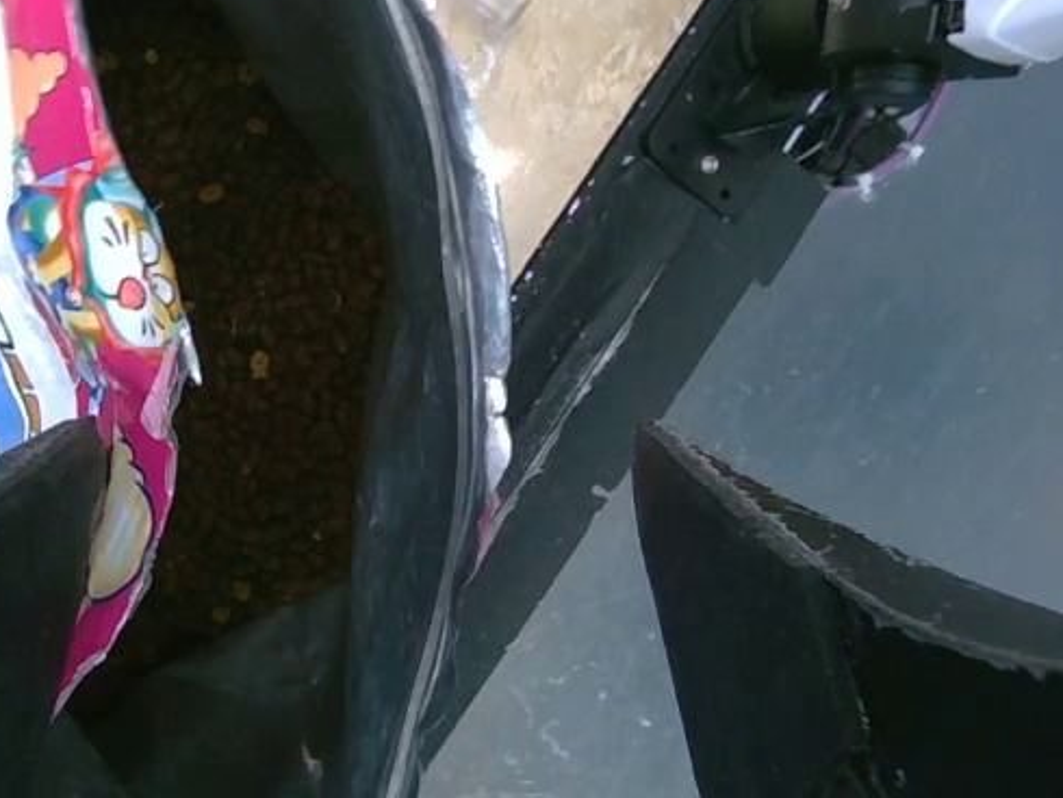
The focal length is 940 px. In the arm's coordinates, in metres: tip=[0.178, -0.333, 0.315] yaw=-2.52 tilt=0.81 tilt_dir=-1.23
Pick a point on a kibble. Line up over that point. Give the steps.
Kibble: at (276, 278)
Spot straight below the gripper: (243, 320)
Gap right in the image: about 0.011 m
Gap up in the image: about 0.014 m
Image right, in the arm's axes = (cos(yaw), sin(yaw)) = (cos(-2.52), sin(-2.52)) = (-0.813, -0.582)
Image up, in the arm's axes = (-sin(yaw), cos(yaw)) = (0.582, -0.813)
Move = gap right * image right + gap up * image up = 0.011 * (-0.813, -0.582) + 0.014 * (0.582, -0.813) = (-0.001, -0.018) m
Target = tip + move = (0.178, -0.333) + (-0.001, -0.018) = (0.177, -0.351) m
Length of the move = sqrt((-0.001)^2 + (-0.018)^2) = 0.018 m
Already lined up (within 0.02 m)? 0.018 < 0.02, so yes
